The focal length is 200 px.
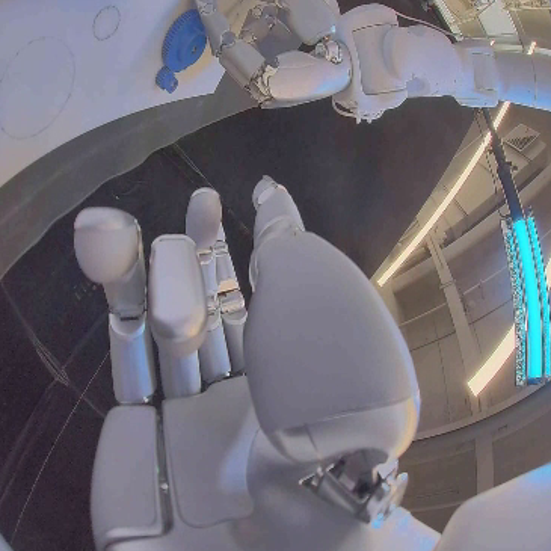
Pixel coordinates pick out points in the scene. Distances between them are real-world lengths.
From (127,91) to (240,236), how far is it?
811 mm

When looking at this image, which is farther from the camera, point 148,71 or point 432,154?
point 432,154

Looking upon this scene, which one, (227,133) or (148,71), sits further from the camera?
(227,133)

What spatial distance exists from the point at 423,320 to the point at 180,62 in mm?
2899

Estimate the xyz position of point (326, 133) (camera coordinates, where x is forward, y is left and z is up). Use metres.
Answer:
(0.737, -0.215, 0.460)

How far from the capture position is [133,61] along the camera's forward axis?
11.8cm

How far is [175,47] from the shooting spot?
5.47 inches

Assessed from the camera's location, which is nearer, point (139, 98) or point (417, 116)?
point (139, 98)

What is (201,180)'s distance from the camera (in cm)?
87.3

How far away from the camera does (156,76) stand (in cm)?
16.0

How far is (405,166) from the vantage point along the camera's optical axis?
772mm

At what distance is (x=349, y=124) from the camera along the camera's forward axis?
2.341 feet

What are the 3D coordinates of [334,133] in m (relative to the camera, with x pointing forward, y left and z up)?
(0.733, -0.246, 0.461)

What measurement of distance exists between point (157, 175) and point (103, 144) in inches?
26.76

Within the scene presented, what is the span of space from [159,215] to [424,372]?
9.071 feet

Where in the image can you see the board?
[20, 89]

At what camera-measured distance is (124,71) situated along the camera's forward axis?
4.64 inches

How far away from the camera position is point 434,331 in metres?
2.00
